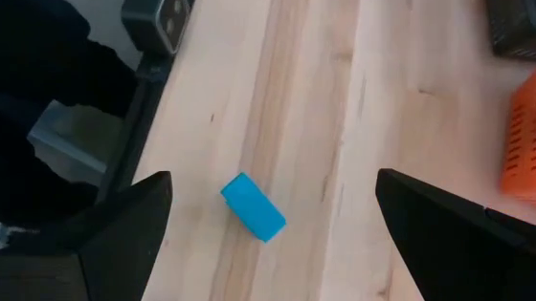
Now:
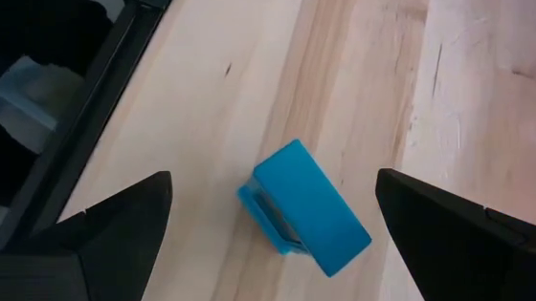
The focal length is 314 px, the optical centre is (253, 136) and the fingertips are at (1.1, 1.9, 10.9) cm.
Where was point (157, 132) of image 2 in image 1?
[170, 165]
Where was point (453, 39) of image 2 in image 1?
[373, 73]
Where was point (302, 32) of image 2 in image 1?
[261, 85]
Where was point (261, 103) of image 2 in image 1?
[236, 139]
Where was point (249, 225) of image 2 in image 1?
[236, 224]
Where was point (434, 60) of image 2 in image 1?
[358, 90]
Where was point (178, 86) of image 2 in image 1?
[180, 133]
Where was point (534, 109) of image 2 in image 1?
[434, 117]
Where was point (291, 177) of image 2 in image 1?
[243, 194]
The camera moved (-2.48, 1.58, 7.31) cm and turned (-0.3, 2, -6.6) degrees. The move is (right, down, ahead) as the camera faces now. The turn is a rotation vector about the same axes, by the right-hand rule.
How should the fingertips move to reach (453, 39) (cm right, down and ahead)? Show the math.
In image 1: (373, 73)
Lens distortion: small
Without the rotation = (373, 73) rotated by (0.3, -2, 6.6) degrees = (367, 86)
Parallax in x = 367 - 453 = -86 px
Pixels from centre = 367 - 253 = 114 px
Depth = (focal length * move right - pixels from centre * move ahead) / parallax = (314 * (-2.48) - 114 * 7.31) / (-86) = (-778.72 - 833.34) / (-86) = -1612.06 / (-86) = 18.7 cm
Right of the camera ≈ 12.1 cm
Down from the camera ≈ -5.9 cm
From the fingertips = (right, down, depth) - fingertips = (12.1, -5.9, 18.7) - (1.1, 1.9, 10.9) = (11.0, -7.8, 7.8) cm
Would the fingertips close on that exact spot? no
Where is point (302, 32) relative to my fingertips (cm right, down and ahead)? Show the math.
In image 1: (261, 85)
Lens distortion: small
Without the rotation = (261, 85) rotated by (0.3, -2, 6.6) degrees = (256, 84)
Parallax in y = 84 - 32 = 52 px
Pixels from centre = 84 - 136 = -52 px
Depth = (focal length * move down - pixels from centre * move ahead) / parallax = (314 * 1.58 - (-52) * 7.31) / 52 = (496.12 - (-380.12)) / 52 = 876.24 / 52 = 16.9 cm
Right of the camera = (x - centre x) * depth / focal length = (302 - 253) * 16.9 / 314 = 2.6 cm
Down from the camera = (y - centre y) * depth / focal length = (32 - 136) * 16.9 / 314 = -5.6 cm
From the fingertips = (right, down, depth) - fingertips = (2.6, -5.6, 16.9) - (1.1, 1.9, 10.9) = (1.5, -7.5, 6.0) cm
Would the fingertips close on that exact spot? no
